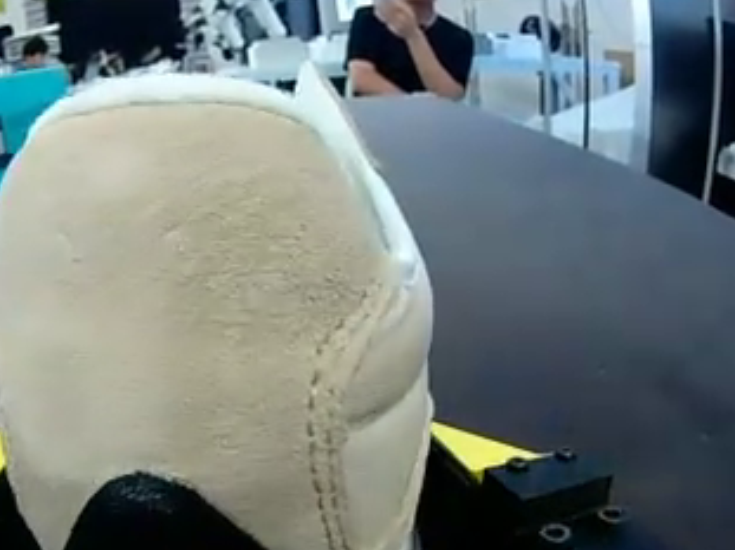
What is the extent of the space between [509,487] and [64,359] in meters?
0.067

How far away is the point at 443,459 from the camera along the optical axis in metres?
0.092

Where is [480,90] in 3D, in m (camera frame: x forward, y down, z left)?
(3.972, -1.507, -1.020)

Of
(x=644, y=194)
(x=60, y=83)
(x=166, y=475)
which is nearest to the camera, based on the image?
(x=166, y=475)

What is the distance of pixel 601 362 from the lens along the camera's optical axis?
197 millimetres

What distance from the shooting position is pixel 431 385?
188mm

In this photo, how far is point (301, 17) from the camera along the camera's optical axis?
322.7 cm

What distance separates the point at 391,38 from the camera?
1521 millimetres

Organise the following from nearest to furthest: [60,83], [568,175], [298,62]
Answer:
[568,175] → [60,83] → [298,62]

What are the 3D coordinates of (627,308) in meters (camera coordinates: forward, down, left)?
(0.235, 0.019, -0.137)

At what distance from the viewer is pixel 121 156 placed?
0.179 feet

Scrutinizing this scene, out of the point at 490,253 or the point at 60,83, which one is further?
the point at 60,83

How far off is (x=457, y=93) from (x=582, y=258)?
1462mm

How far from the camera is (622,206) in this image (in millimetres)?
368

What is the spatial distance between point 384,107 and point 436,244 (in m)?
0.597

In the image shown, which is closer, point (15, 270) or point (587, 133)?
point (15, 270)

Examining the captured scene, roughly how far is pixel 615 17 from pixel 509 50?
1206mm

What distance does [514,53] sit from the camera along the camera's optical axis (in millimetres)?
2181

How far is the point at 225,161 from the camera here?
0.058 m

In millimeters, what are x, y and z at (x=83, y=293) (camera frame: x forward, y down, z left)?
(53, 3, 34)

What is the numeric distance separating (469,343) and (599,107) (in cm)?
215.9

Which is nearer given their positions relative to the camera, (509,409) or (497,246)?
(509,409)

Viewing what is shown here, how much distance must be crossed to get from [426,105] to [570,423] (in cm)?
78.7
